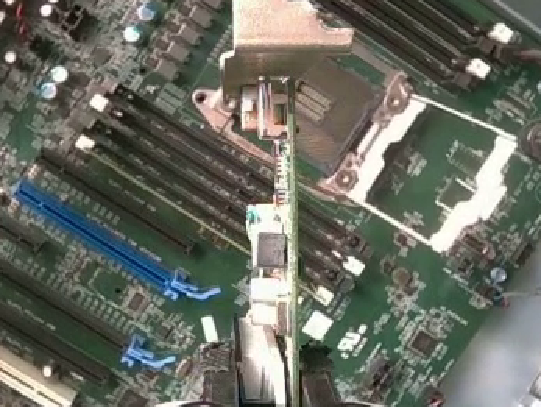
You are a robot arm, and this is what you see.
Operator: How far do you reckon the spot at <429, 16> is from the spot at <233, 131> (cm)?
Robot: 11.5
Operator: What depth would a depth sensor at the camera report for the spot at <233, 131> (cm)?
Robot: 31.1
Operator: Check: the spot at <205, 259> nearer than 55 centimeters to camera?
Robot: yes
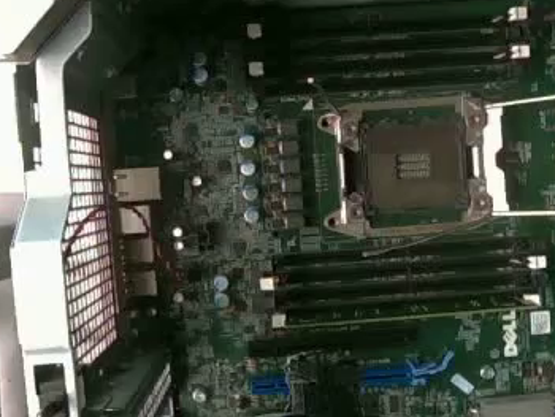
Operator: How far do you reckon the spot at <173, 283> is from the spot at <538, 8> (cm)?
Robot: 25.2
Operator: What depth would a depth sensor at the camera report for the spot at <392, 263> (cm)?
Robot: 35.0
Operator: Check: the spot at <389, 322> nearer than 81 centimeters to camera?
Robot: yes
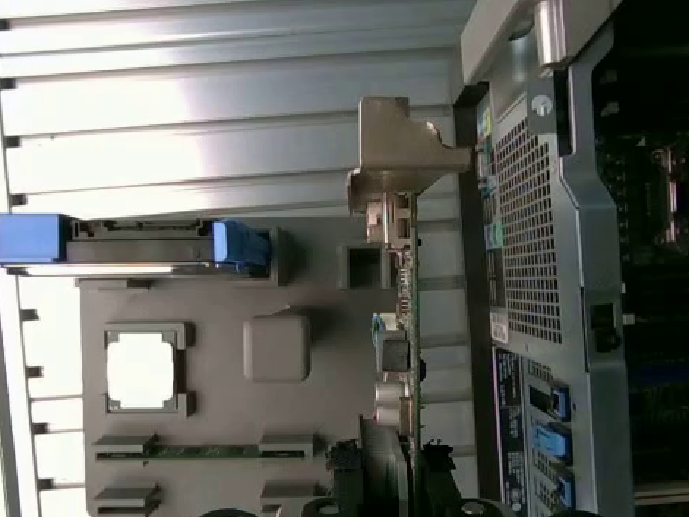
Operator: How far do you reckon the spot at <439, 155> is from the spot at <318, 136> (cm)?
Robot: 28.1
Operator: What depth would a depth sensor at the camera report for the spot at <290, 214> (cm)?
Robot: 40.3
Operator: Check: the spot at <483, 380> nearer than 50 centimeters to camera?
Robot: yes
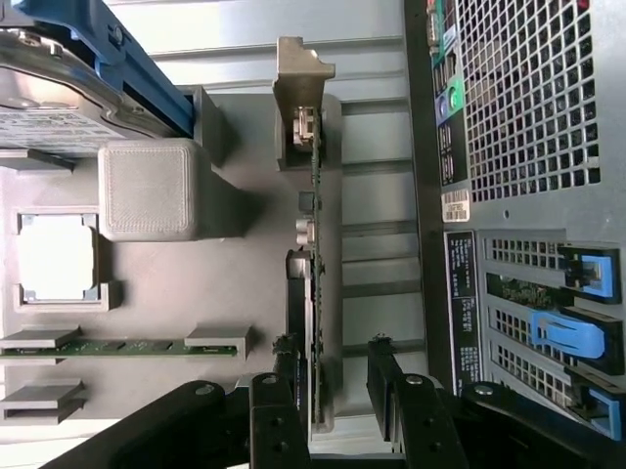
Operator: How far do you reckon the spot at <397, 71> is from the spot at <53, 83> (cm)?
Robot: 19.9
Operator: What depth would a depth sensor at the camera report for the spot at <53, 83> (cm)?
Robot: 11.7
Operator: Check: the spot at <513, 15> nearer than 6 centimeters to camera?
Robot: no
